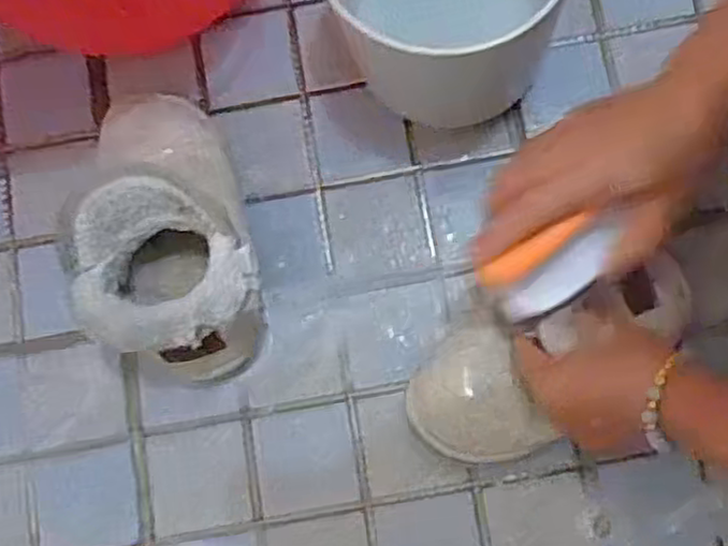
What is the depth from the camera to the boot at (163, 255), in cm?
49.5
